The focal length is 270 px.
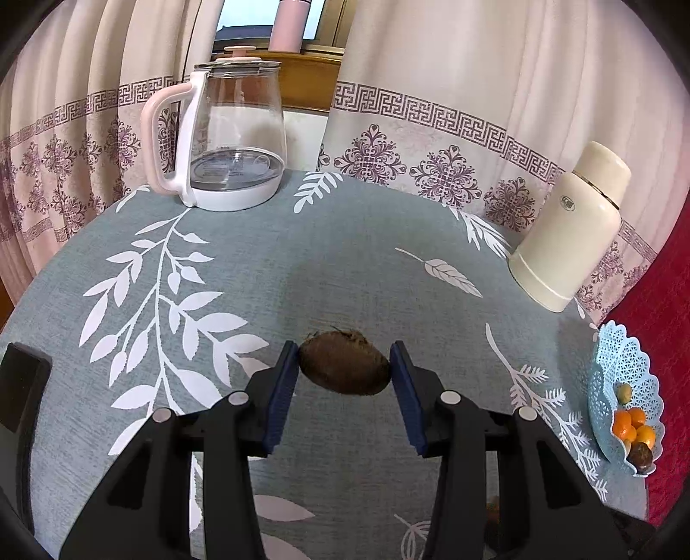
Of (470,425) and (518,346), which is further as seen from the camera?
(518,346)

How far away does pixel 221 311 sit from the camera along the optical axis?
0.191m

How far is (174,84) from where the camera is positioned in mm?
313

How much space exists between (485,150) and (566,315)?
32.2 cm

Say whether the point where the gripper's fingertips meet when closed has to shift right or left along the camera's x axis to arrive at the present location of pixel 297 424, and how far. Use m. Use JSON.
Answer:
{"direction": "left", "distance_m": 0.027}

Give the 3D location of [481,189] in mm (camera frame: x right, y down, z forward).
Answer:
(272, -182, 445)

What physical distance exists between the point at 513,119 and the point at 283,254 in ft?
1.602

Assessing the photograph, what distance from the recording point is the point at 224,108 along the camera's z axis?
9.27 inches

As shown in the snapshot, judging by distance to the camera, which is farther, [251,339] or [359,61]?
[359,61]

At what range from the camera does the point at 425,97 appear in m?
0.371

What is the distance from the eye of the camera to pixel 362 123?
39.4 cm

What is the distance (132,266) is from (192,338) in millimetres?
109

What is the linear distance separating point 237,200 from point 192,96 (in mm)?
143

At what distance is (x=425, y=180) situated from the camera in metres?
0.478

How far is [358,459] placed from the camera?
0.134 meters

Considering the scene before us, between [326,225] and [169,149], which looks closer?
[326,225]

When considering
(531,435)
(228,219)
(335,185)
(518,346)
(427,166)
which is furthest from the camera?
(427,166)

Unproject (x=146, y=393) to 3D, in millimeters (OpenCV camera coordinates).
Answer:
(-128, 73, 128)

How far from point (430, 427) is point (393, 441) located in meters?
0.098

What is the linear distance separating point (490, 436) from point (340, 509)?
104mm

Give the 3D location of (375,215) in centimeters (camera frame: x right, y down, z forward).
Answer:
(4.4, -9.0, 34.9)

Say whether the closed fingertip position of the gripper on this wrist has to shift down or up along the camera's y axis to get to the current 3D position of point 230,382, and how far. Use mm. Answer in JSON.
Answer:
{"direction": "down", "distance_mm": 30}

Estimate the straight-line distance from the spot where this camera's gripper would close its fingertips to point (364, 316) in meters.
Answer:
0.091

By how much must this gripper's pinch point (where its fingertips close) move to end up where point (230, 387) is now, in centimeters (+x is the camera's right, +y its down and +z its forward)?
(-7.2, 3.3, 2.0)

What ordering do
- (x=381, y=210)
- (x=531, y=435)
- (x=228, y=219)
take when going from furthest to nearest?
1. (x=381, y=210)
2. (x=228, y=219)
3. (x=531, y=435)

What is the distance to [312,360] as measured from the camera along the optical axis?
111 mm

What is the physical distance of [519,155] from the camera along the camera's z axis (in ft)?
1.396
